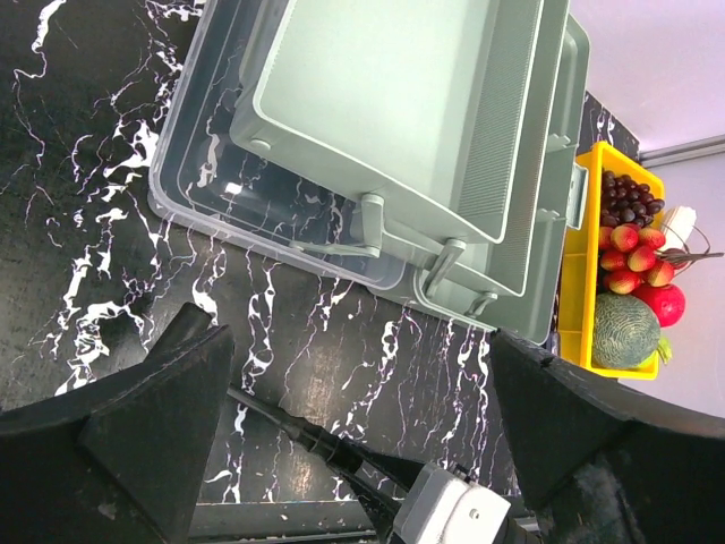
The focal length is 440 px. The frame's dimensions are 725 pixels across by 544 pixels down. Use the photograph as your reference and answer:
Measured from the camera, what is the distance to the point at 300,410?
45.0cm

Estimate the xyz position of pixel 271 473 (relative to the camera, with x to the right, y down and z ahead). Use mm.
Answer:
(-91, 192, 429)

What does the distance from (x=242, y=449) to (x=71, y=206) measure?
0.256m

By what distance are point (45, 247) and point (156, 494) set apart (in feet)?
1.028

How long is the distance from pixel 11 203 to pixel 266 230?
0.198 meters

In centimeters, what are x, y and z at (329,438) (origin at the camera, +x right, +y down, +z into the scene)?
(-2.9, 13.4, 36.5)

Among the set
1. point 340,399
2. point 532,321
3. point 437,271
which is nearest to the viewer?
point 437,271

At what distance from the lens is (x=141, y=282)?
36.7 centimetres

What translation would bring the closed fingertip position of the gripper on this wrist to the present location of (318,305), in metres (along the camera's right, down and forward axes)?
(-0.046, 0.011, 0.316)

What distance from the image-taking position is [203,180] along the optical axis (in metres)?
0.399

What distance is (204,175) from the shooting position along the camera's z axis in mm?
400

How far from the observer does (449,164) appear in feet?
1.009

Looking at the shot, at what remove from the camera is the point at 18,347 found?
1.046 ft

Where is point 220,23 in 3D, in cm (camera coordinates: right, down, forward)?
(-13.5, -23.8, 41.1)

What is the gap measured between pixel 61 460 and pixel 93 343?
0.329 m

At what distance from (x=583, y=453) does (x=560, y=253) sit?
1.611 ft

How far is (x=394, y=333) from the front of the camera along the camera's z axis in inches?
20.60

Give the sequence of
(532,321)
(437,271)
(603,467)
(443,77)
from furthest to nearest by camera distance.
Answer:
(532,321) > (437,271) > (443,77) > (603,467)

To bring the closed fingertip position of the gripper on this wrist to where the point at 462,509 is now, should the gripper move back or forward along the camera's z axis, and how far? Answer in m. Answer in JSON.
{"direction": "forward", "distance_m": 0.072}

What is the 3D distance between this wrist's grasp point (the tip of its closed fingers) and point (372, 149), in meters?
0.155

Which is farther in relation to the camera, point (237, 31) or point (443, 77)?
point (237, 31)

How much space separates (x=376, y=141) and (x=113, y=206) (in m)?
0.229

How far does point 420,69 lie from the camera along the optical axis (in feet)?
0.967

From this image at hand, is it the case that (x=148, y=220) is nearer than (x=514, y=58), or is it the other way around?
(x=514, y=58)

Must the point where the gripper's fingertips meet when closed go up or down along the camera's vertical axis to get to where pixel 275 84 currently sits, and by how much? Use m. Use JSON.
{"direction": "up", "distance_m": 0.121}

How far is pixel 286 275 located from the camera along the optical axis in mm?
444
